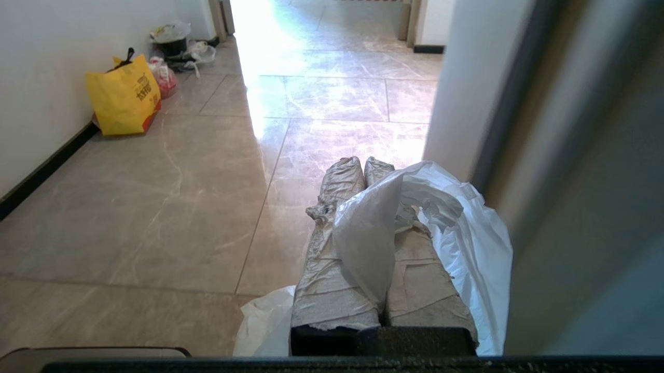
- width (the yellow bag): 0.26 meters
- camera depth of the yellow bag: 1.23 meters
